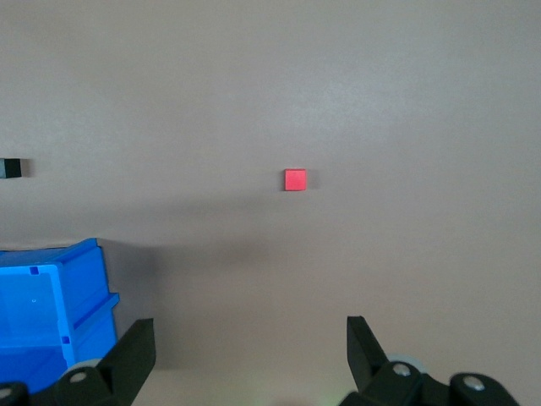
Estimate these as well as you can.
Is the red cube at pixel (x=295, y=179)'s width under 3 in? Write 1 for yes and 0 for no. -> 1
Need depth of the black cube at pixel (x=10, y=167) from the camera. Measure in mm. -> About 591 mm
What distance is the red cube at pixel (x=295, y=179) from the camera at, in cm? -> About 56.5 cm
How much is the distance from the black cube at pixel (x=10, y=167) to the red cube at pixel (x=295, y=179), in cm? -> About 51.9 cm
